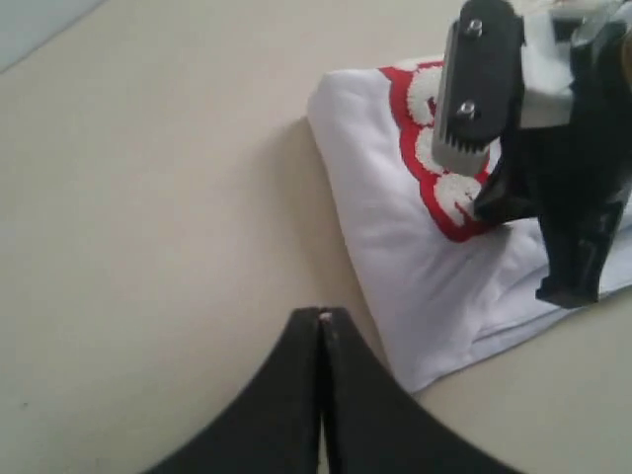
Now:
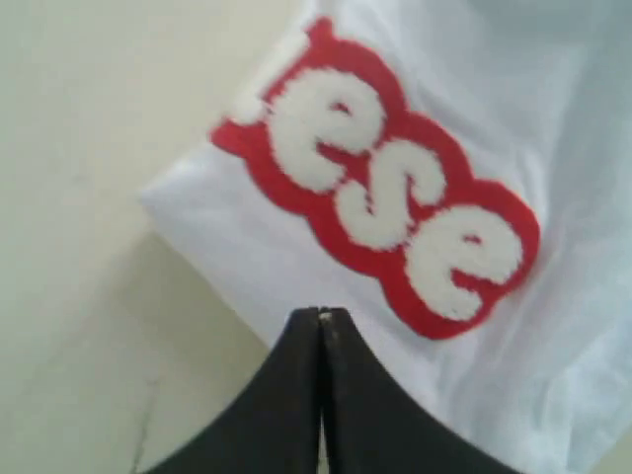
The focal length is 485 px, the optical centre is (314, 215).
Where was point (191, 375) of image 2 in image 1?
out of view
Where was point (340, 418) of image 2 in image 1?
on the gripper
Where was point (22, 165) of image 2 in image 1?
out of view
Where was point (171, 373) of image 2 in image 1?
out of view
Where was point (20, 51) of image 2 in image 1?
out of view
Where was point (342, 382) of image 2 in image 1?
on the gripper
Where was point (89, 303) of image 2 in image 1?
out of view
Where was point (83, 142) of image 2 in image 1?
[23, 377]
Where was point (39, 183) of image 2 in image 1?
out of view
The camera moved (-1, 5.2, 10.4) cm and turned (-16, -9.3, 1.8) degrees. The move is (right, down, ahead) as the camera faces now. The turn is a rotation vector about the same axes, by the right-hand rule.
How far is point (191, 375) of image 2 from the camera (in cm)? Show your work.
In image 1: out of view, so can't triangulate
Depth by eye ≈ 23.9 cm
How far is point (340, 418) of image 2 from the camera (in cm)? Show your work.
In image 1: it moves with the camera, so can't triangulate
Depth by eye ≈ 7.2 cm
